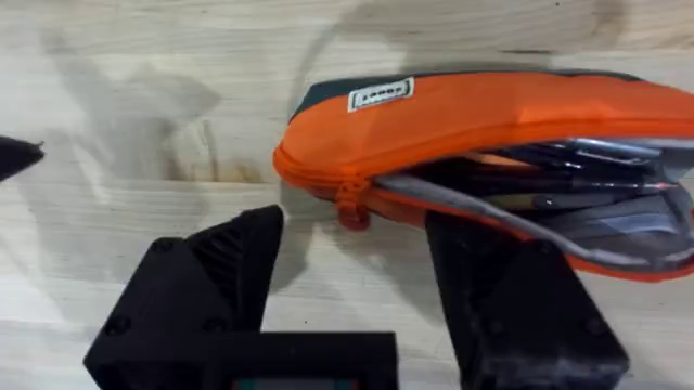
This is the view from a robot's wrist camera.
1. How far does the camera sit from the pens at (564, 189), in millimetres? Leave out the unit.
222
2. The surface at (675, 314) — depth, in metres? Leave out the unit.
0.274
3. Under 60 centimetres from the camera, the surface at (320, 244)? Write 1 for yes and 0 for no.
1
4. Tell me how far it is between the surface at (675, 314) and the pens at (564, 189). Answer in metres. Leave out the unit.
0.146
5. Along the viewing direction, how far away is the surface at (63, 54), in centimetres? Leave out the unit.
28.4
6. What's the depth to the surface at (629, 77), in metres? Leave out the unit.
0.236
